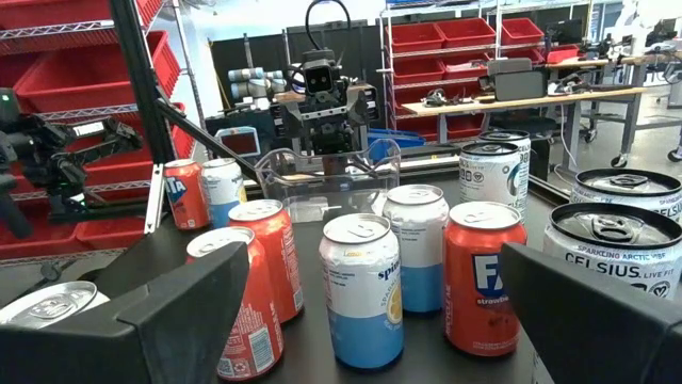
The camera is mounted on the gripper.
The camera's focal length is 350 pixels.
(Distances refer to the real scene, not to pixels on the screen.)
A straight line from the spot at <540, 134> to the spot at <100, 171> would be 2.95 m long.
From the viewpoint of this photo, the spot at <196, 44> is 4.27 m away.
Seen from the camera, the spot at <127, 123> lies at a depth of 1.63 m.
